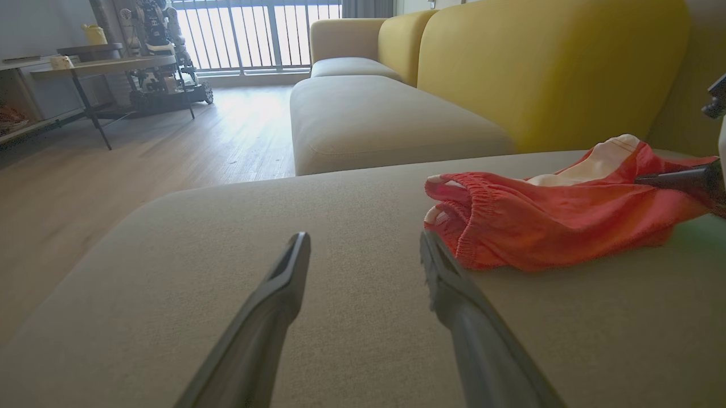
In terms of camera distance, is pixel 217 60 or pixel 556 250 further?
pixel 217 60

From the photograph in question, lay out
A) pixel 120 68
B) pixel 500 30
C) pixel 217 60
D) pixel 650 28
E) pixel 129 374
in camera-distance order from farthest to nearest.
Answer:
pixel 217 60
pixel 120 68
pixel 500 30
pixel 650 28
pixel 129 374

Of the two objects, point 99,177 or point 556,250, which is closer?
point 556,250

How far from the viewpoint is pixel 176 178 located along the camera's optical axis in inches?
51.74

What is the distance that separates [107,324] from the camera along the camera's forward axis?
223mm

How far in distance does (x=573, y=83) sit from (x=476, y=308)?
0.78 meters

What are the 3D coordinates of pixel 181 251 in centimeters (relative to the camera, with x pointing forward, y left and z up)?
(29.5, 19.3, -5.1)

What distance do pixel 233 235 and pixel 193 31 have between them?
4.12 meters

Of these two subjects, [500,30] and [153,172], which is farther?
[153,172]

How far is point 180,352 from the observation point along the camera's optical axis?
19.8cm

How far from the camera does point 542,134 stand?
2.302ft

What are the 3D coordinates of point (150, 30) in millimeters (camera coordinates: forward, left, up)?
(2124, 1713, 1402)

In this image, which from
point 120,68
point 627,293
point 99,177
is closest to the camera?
point 627,293

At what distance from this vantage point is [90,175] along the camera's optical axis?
4.449 ft

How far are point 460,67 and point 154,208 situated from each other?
1.09 meters

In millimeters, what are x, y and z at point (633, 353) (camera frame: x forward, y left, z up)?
(191, -192, -107)

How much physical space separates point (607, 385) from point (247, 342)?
0.23 metres

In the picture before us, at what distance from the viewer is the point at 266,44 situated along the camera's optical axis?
3441 millimetres

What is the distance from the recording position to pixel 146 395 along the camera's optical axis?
0.577 ft

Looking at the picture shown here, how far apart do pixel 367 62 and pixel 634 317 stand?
7.149ft

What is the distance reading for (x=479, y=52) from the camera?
92.5cm

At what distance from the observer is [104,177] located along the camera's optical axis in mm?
1333

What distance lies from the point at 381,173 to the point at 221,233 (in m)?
0.23
